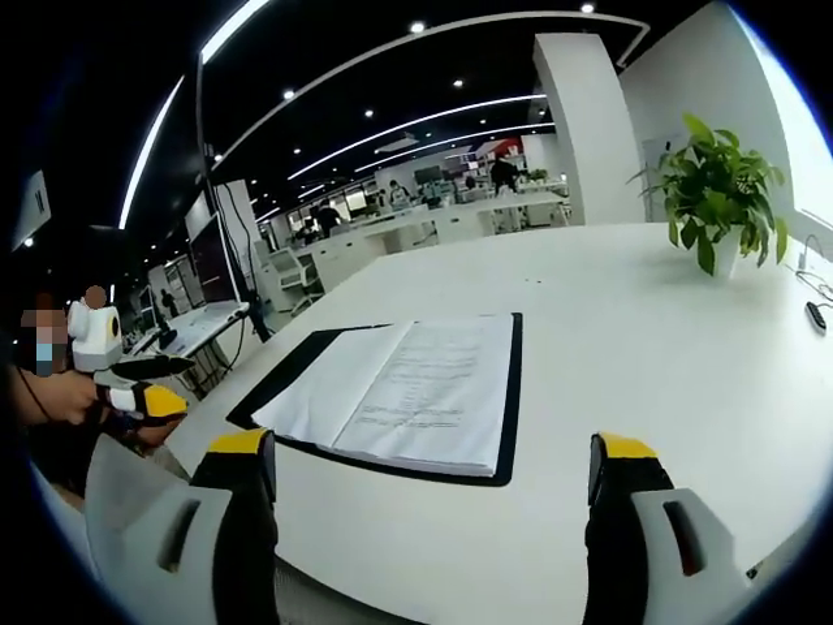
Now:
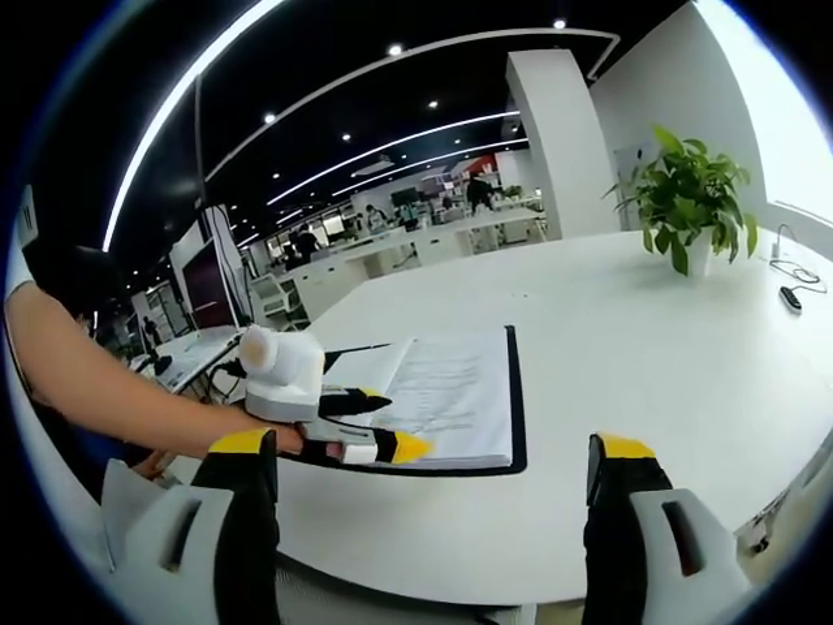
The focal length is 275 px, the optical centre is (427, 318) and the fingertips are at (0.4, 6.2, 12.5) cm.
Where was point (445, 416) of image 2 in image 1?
[432, 410]
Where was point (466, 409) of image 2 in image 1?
[455, 405]
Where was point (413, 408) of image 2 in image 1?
[399, 398]
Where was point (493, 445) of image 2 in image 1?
[478, 450]
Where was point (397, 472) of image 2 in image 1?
[377, 467]
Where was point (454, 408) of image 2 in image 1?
[443, 402]
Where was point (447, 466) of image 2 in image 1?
[425, 469]
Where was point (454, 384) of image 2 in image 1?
[448, 375]
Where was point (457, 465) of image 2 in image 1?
[436, 469]
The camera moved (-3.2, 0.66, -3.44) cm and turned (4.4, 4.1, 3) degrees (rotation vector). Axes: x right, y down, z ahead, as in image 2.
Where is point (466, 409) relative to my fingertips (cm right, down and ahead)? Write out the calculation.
Same point in image 1: (455, 405)
Lens distortion: small
Corrected for the turn = (455, 405) rotated by (-4.4, -4.1, -3) degrees = (441, 427)
Parallax in x = 441 - 466 = -25 px
Pixels from centre = 441 - 427 = 14 px
Depth = (focal length * move right - pixels from centre * move ahead) / parallax = (275 * (-3.2) - 14 * (-3.44)) / (-25) = (-880 - (-48.16)) / (-25) = -831.84 / (-25) = 33.3 cm
Right of the camera: about 5.0 cm
Down from the camera: about 11.6 cm
From the fingertips = (right, down, depth) - fingertips = (5.0, 11.6, 33.3) - (0.4, 6.2, 12.5) = (4.6, 5.4, 20.8) cm
Is that point where the fingertips would close? no
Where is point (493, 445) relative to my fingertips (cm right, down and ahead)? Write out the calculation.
Same point in image 1: (478, 450)
Lens distortion: small
Corrected for the turn = (478, 450) rotated by (-4.4, -4.1, -3) degrees = (467, 473)
Parallax in y = 473 - 445 = 28 px
Pixels from centre = 473 - 318 = 155 px
Depth = (focal length * move down - pixels from centre * move ahead) / parallax = (275 * 0.66 - 155 * (-3.44)) / 28 = (181.5 - (-533.2)) / 28 = 714.7 / 28 = 25.5 cm
Right of the camera: about 6.8 cm
Down from the camera: about 13.0 cm
From the fingertips = (right, down, depth) - fingertips = (6.8, 13.0, 25.5) - (0.4, 6.2, 12.5) = (6.4, 6.8, 13.0) cm
Is that point where the fingertips would close? no
